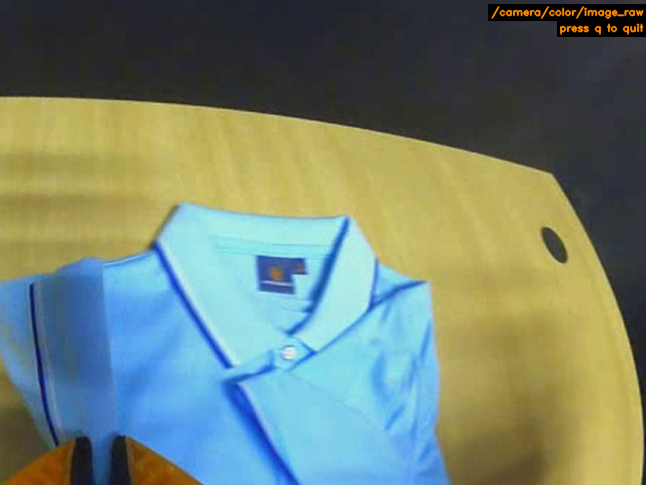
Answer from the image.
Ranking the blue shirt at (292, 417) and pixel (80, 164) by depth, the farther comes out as pixel (80, 164).
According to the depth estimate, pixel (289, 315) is 31 centimeters from the camera.
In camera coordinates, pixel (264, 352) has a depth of 28 centimeters.
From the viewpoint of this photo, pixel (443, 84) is 43 centimeters away.
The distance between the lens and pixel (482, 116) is 50 centimeters.
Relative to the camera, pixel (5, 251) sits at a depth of 25 centimeters.
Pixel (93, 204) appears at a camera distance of 30 centimeters.
